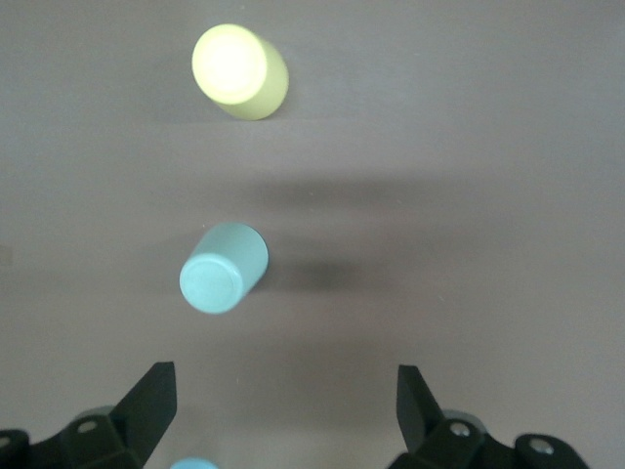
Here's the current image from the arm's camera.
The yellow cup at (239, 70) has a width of 57 millimetres.
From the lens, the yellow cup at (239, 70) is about 278 millimetres away.
